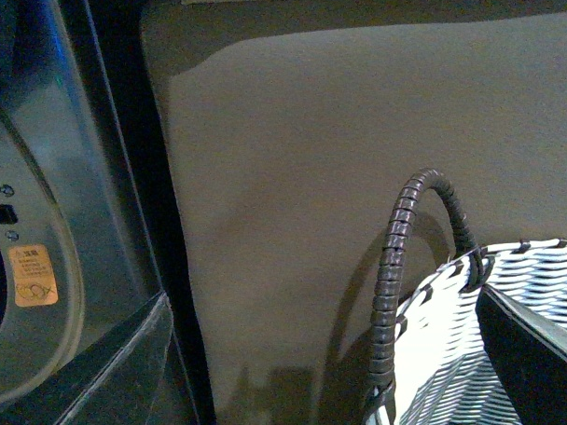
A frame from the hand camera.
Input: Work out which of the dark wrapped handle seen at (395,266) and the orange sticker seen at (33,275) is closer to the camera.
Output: dark wrapped handle
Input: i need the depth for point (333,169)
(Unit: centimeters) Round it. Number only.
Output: 26
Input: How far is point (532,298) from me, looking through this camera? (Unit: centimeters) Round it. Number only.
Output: 31
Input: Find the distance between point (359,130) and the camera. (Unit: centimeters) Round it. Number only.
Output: 25
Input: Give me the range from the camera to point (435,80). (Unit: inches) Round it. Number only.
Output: 9
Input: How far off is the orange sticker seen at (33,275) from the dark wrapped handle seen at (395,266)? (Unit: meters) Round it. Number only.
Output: 0.28
